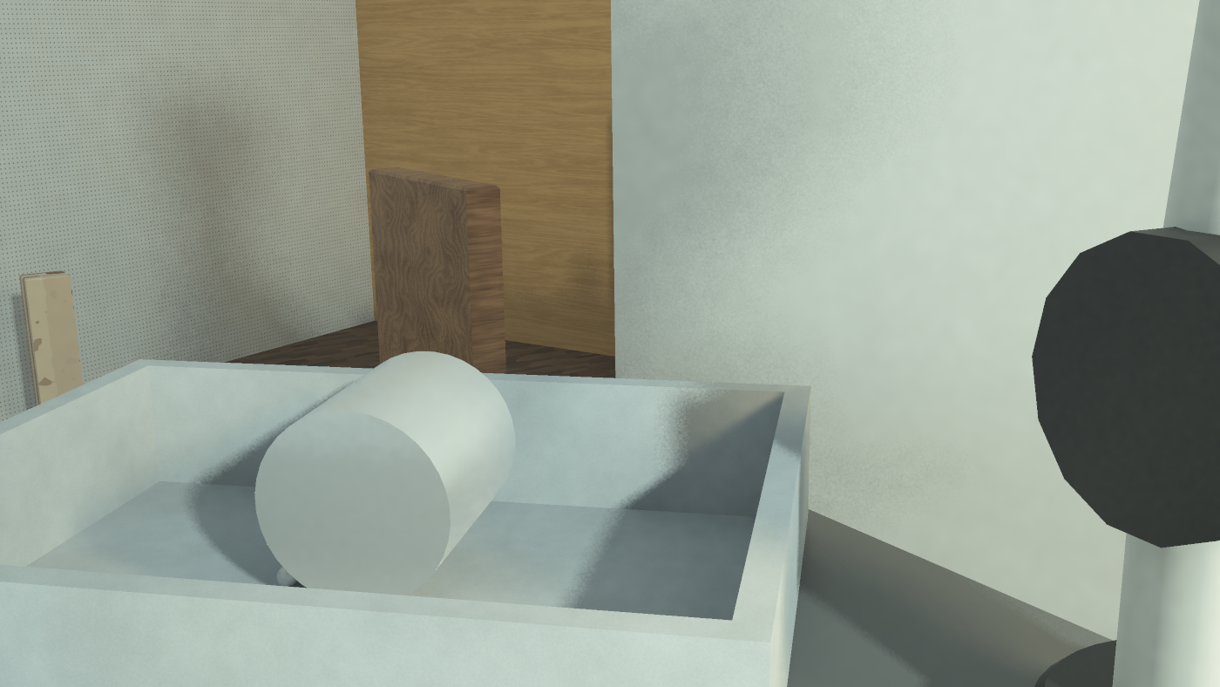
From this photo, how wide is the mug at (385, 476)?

8.6 cm

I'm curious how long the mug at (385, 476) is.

13.3 cm

